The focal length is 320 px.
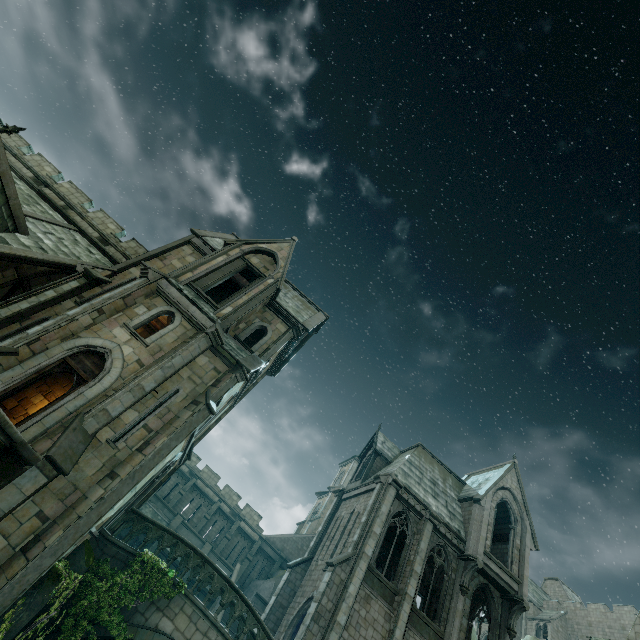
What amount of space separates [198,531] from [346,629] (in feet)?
65.3

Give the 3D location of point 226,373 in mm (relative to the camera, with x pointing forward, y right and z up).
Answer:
(14891, -4351, -2490)

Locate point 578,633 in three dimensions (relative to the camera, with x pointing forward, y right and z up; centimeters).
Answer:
(4125, 3332, -4041)

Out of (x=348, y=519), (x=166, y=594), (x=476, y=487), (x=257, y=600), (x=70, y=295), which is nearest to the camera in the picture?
(x=166, y=594)

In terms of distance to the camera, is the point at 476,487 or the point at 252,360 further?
the point at 476,487

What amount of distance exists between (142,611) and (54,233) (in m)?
18.2

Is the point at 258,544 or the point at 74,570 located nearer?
the point at 74,570

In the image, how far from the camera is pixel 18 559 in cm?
895

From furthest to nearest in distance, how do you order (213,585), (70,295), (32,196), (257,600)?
(257,600), (32,196), (70,295), (213,585)

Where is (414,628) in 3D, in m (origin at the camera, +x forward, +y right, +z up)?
(18.16, 5.36, -17.50)

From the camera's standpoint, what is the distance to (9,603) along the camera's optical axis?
8.43m

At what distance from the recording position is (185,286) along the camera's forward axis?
1638 centimetres

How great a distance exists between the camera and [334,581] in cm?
1752

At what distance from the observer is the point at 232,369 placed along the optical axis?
49.4 feet

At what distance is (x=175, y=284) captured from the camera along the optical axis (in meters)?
15.6

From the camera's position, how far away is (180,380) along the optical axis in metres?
13.9

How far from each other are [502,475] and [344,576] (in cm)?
1542

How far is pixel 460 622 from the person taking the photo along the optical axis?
19141 millimetres

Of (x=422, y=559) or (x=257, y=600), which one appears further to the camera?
(x=257, y=600)

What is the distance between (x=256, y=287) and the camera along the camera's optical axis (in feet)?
59.7

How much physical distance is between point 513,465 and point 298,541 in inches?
913

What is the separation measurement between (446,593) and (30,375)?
82.4 feet

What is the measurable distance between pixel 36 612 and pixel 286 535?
97.5 ft
